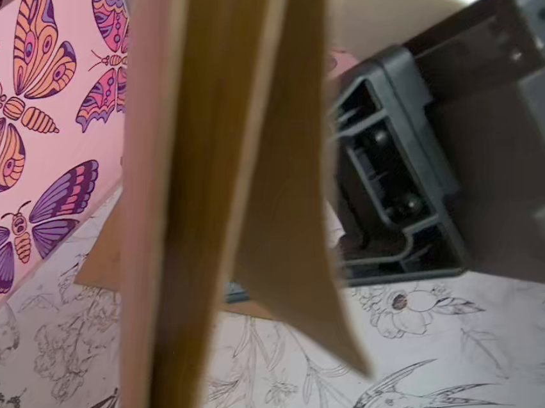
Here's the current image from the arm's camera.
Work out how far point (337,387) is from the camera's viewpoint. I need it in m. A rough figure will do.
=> 0.54 m, roughly.
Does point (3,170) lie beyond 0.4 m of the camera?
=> yes
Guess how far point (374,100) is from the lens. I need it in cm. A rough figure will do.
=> Close to 15 cm.
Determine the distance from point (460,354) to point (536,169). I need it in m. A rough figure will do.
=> The distance is about 0.48 m.
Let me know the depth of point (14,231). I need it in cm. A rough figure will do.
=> I'd say 65 cm.
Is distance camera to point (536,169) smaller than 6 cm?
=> no
